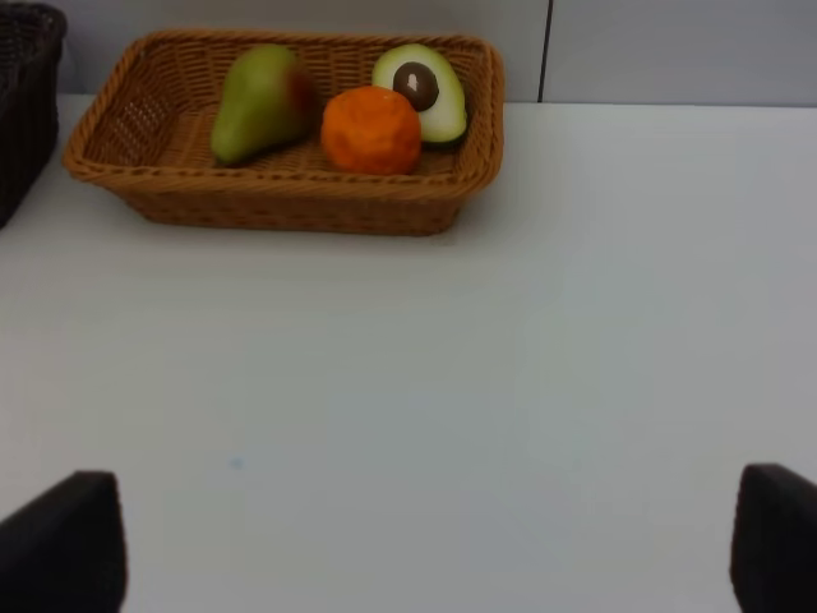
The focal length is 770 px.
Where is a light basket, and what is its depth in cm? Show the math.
Position in the image: (282, 199)
Opposite edges: (75, 126), (504, 137)
Size in the image = sqrt((504 - 75)**2 + (137 - 126)**2) = 429 px
Actual size ~ 29.8 cm
Distance = focal length * actual size / size in the image = 770 * 29.8 / 429 = 53.5 cm
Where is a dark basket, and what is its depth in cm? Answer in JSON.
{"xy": [27, 101], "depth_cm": 55.4}
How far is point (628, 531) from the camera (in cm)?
40.1
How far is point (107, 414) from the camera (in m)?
0.463
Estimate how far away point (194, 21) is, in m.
0.632
